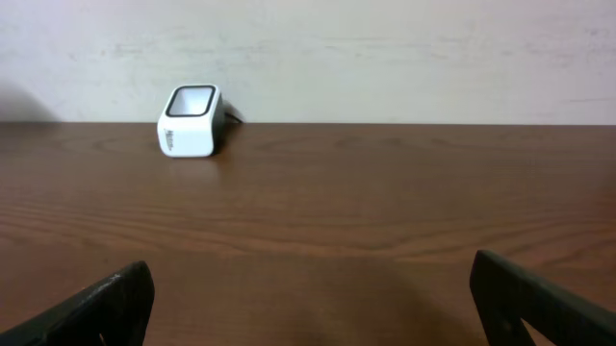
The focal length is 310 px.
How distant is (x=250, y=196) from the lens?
1.344 ft

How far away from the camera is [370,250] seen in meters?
0.322

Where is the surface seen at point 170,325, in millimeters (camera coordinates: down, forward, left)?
(128, 258, 112)

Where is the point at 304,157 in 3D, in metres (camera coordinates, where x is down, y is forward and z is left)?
(-0.023, 0.497, 0.001)

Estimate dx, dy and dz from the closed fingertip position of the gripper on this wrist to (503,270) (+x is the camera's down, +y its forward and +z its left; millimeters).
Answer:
(-10, -16, -51)

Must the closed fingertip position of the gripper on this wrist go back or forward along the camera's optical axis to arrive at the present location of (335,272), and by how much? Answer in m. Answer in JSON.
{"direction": "forward", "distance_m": 0.204}

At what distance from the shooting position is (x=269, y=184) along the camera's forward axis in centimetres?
43.3

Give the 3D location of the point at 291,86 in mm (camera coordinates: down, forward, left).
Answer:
(-159, 579, 26)

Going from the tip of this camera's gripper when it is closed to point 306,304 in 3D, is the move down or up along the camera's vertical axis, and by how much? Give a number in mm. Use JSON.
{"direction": "down", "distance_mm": 80}

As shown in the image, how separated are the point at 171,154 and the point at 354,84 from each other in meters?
0.337

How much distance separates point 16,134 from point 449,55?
32.86 inches

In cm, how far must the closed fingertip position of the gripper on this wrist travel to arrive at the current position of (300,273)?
21.4

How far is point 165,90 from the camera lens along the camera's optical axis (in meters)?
0.607

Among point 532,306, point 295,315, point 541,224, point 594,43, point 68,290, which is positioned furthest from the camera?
point 594,43

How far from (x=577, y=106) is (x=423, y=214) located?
0.427 metres

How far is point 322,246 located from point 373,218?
0.074 meters

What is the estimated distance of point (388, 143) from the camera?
526 mm

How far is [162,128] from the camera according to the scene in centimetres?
47.9

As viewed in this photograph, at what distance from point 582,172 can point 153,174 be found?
0.616m

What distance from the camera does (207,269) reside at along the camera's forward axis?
30.8cm

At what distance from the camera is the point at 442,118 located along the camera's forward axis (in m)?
0.585

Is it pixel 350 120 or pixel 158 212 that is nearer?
pixel 158 212

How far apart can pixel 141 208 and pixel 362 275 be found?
0.940ft

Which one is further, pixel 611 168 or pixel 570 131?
pixel 570 131

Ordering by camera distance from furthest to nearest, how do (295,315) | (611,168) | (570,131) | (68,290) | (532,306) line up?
(570,131) → (611,168) → (68,290) → (295,315) → (532,306)

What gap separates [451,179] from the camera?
42.9cm

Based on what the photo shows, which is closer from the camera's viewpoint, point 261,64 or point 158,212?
point 158,212
